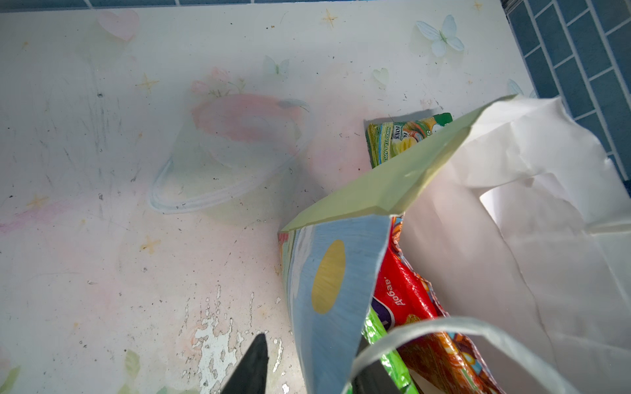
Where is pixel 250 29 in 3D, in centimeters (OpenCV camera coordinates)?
(-9.6, -28.5, 37.0)

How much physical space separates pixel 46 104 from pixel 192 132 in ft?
0.582

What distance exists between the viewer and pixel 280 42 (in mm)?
378

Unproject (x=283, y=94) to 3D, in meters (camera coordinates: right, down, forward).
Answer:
(-0.041, -0.181, 0.364)

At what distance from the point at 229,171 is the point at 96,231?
0.177m

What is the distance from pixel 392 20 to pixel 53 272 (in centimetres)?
66.2

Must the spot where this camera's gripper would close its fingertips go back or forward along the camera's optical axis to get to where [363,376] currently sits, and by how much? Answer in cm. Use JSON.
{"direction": "back", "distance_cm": 2.4}

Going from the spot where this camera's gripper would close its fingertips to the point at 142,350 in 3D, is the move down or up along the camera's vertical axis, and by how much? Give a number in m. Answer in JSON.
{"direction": "down", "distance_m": 0.111}

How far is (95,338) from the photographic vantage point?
26.5cm

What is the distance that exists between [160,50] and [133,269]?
0.300 meters

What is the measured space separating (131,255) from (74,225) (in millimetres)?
76

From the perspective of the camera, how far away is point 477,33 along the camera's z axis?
49.4 cm

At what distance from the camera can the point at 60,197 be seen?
0.277 metres

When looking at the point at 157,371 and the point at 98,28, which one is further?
the point at 98,28

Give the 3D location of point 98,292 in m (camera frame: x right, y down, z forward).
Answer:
(-0.259, 0.093, 0.272)

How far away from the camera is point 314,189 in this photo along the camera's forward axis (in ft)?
1.153

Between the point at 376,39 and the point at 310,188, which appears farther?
the point at 376,39

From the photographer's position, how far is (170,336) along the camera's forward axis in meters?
0.282

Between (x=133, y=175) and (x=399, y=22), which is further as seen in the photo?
(x=399, y=22)

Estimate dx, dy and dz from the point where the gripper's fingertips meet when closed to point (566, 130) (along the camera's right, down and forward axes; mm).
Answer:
(122, -87, 9)

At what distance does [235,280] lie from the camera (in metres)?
0.308

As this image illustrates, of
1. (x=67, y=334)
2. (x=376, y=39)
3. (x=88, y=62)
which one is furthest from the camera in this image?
(x=376, y=39)

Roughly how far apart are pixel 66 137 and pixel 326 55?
401 millimetres

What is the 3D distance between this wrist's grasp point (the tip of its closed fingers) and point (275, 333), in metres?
0.244

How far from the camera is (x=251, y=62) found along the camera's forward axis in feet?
1.184

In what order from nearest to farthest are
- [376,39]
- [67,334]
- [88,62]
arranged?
[67,334]
[88,62]
[376,39]

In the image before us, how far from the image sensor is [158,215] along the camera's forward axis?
299mm
